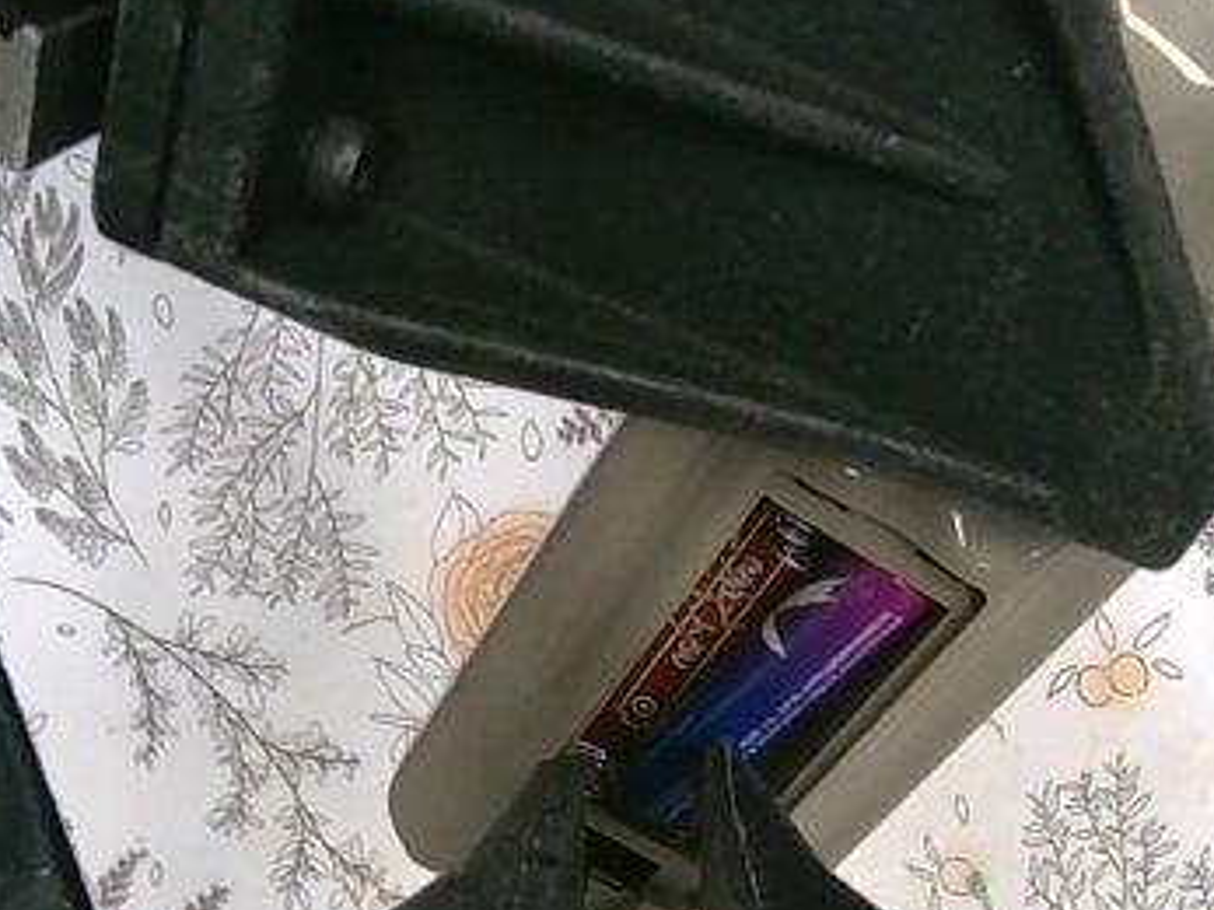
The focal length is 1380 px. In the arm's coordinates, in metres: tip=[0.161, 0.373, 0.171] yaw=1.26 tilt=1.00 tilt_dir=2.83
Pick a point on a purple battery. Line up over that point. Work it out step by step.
Purple battery: at (837, 624)
Where the gripper would land: (642, 790)
Error right in the image ≈ 0.019 m
Error up in the image ≈ 0.016 m
Image right, in the arm's axes = (cos(yaw), sin(yaw)) = (cos(1.26), sin(1.26)) = (0.306, 0.952)
Image up, in the arm's axes = (-sin(yaw), cos(yaw)) = (-0.952, 0.306)
Move = error right * image right + error up * image up = 0.019 * (0.306, 0.952) + 0.016 * (-0.952, 0.306) = (-0.009, 0.023) m
New position = tip + move = (0.161, 0.373) + (-0.009, 0.023) = (0.152, 0.396) m
Distance to move = sqrt((-0.009)^2 + 0.023^2) = 0.025 m
Lined up already (within 0.02 m)? 0.025 >= 0.02, so no
